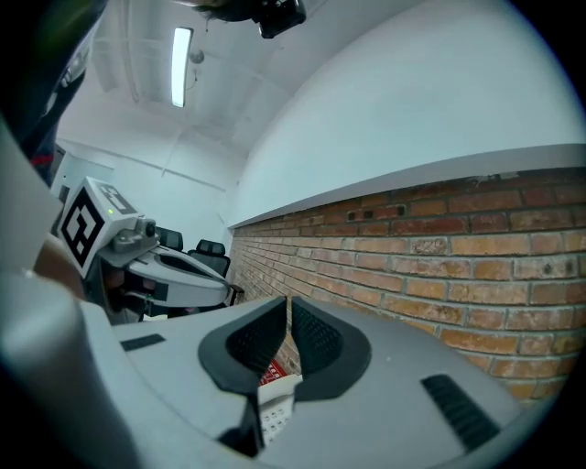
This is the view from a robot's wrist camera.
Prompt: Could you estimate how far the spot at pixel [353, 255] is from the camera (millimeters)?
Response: ~493 millimeters.

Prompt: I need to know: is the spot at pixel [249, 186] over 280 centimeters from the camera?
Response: Nope.

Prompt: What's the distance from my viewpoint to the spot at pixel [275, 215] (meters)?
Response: ~1.003 meters.

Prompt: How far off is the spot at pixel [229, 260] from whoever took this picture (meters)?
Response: ~1.686 meters.

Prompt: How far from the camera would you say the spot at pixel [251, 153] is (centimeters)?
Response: ~258.3 centimeters.

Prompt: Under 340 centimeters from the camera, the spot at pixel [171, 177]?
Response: Yep.

